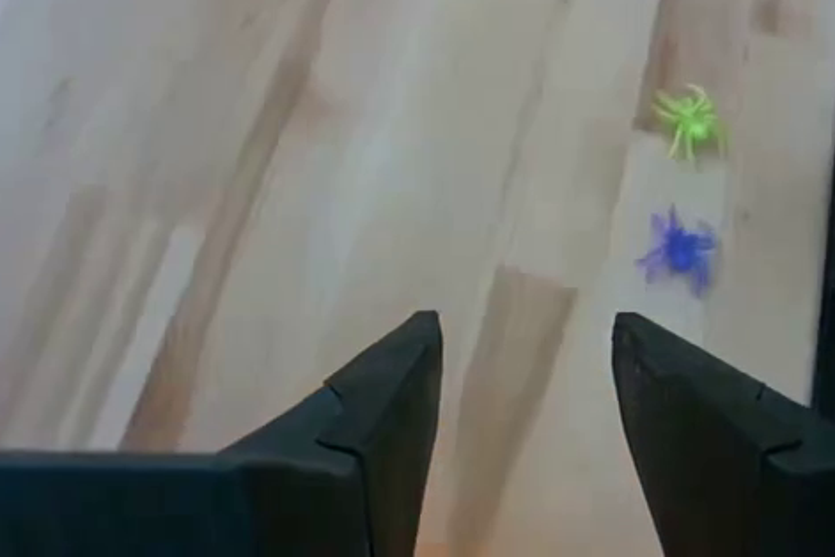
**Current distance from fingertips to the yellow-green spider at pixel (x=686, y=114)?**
161 mm.

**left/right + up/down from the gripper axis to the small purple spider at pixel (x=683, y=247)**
Right by 68 mm and down by 22 mm.

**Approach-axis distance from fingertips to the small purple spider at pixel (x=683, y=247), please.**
111 mm.

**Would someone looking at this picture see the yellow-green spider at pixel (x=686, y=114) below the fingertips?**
No.

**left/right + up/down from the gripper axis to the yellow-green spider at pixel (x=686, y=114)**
Right by 74 mm and up by 25 mm.

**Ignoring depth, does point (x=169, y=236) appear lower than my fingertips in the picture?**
No.

